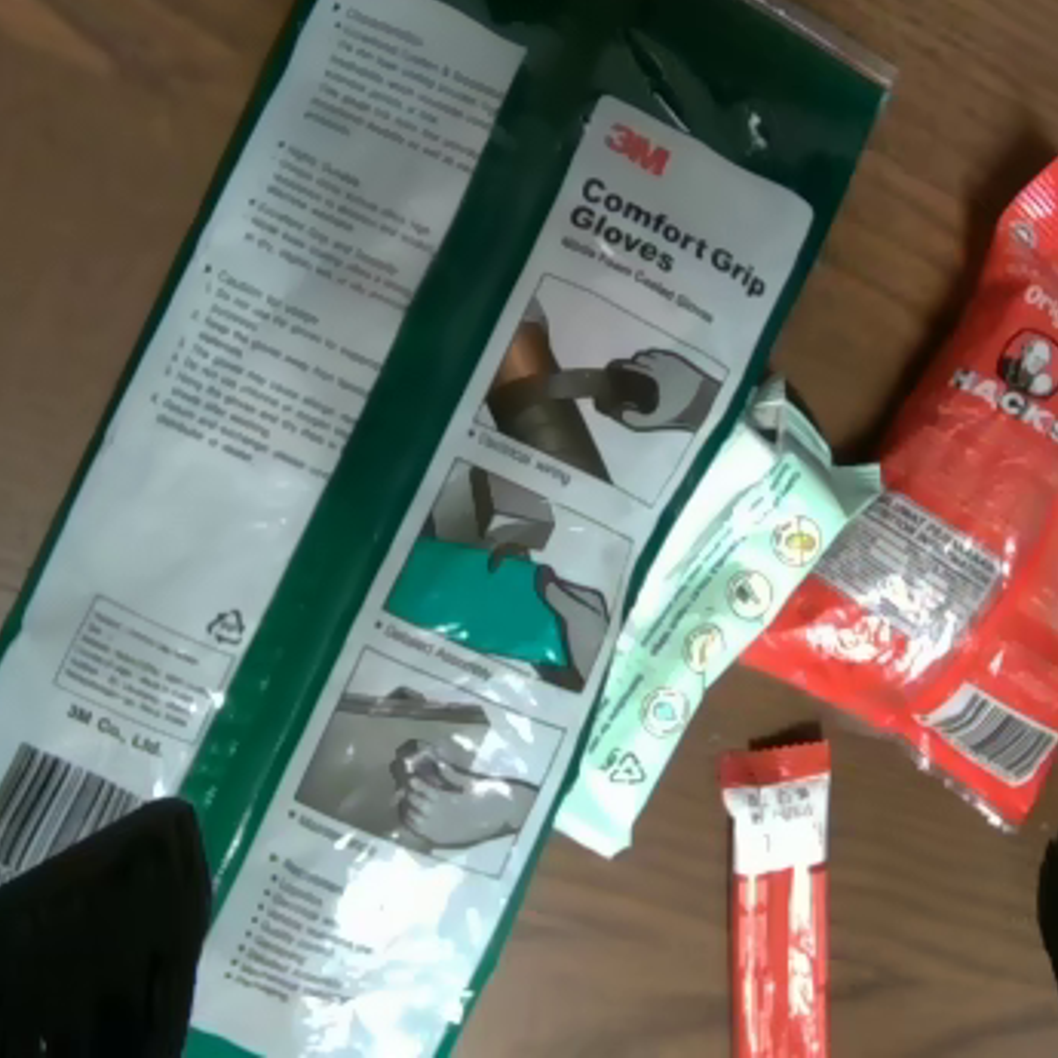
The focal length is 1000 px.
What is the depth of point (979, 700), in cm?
27.5
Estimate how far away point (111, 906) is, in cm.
8.3
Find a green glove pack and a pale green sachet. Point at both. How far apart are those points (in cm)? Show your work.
Green glove pack: pixel (400, 476), depth ≈ 22.9 cm
Pale green sachet: pixel (709, 627), depth ≈ 25.5 cm
Difference in the image plane ≈ 8.2 cm
Depth difference = 25.5 − 22.9 = 2.6 cm
Straight-line distance = √(difference in the image plane² + depth difference²) = √(8.2² + 2.6²) = 8.6 cm
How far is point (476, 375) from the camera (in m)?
0.230
